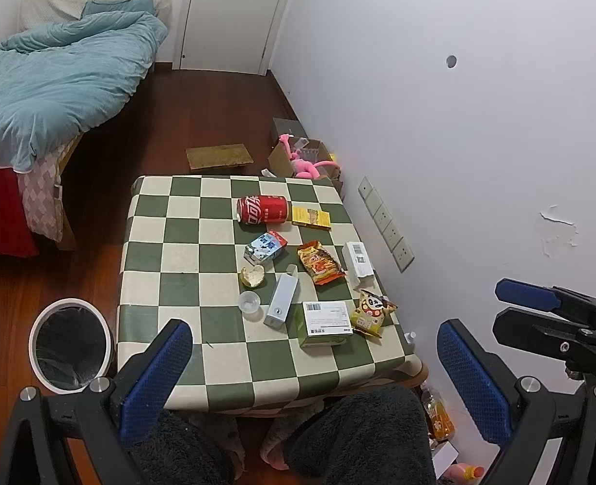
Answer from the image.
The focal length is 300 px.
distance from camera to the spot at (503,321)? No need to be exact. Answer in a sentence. The spot at (503,321) is at a depth of 0.12 m.
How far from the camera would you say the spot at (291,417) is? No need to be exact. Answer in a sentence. From where the picture was taken, the spot at (291,417) is about 0.68 m away.
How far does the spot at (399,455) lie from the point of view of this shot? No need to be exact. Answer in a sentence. The range from the camera to the spot at (399,455) is 0.33 m.
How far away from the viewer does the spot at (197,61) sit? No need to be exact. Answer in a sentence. Measured from the camera, the spot at (197,61) is 2.32 m away.
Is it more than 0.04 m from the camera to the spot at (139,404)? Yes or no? Yes.
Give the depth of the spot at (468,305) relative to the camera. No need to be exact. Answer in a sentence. The distance from the camera to the spot at (468,305) is 0.78 m.
